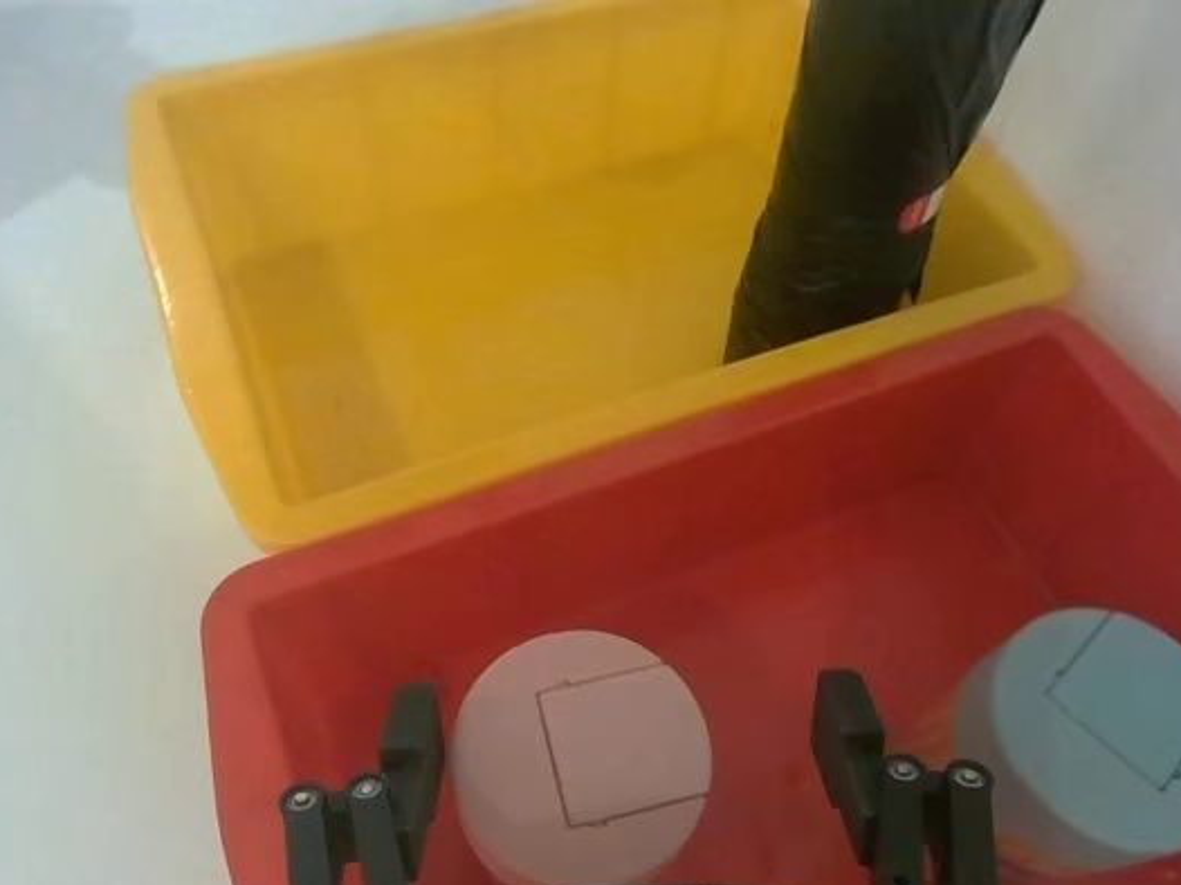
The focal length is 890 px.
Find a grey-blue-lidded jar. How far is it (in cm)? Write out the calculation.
Location: (1105, 731)
Opposite edges: (1042, 619), (1153, 857)
Apparent size = √((1153 - 1042)² + (857 - 619)²) = 263 px
Actual size ≈ 4.7 cm
Depth = focal length · actual size / apparent size = 890 · 4.7 / 263 = 15.9 cm
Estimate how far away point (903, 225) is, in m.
0.224
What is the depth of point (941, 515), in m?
0.280
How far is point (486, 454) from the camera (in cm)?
21.1
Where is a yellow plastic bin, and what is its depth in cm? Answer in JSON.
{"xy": [445, 248], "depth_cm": 33.3}
